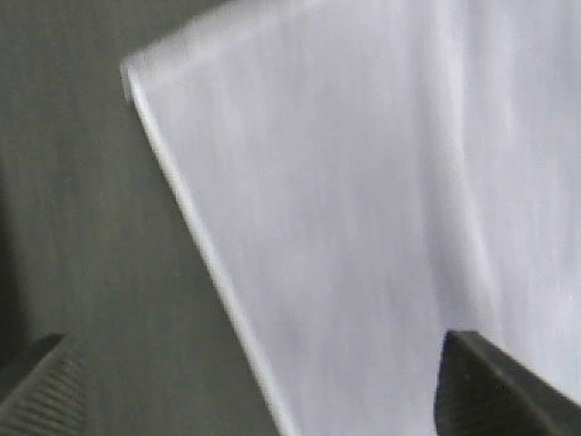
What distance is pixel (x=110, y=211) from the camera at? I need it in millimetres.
341 mm
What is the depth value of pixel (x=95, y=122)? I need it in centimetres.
35.5 cm
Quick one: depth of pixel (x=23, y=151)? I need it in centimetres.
35.3 cm
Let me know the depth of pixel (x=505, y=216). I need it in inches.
12.8 in
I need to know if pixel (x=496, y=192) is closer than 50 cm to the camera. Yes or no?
yes
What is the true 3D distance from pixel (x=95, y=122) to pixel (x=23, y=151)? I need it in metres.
0.045 m
